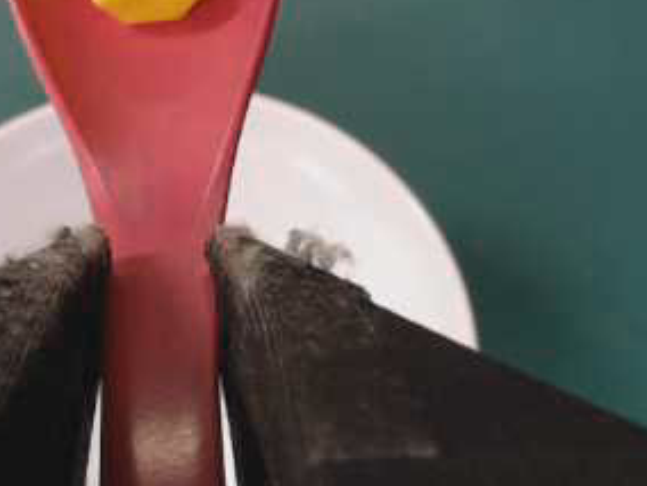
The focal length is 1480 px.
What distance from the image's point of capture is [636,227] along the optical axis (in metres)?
0.443

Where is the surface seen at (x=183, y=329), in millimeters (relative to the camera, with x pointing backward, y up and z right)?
(-163, -10, -15)

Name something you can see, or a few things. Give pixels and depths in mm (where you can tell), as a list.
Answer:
- bowl (351, 206): 385 mm
- spoon (149, 112)

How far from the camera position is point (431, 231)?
363 mm

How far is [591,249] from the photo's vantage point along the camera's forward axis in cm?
44.0

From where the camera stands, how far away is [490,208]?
447mm

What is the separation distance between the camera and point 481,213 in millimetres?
447

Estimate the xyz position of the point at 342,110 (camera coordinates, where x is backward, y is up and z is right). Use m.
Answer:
(-0.467, 0.042, 0.006)

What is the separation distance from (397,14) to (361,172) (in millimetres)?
124

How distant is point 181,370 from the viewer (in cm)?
16.1

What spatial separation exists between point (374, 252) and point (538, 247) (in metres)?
0.075

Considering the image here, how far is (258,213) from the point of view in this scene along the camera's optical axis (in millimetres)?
411

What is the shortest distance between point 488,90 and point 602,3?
0.050 m

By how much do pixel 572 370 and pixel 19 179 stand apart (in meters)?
0.162

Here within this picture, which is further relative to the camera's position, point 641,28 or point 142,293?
point 641,28

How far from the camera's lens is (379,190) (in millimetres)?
374
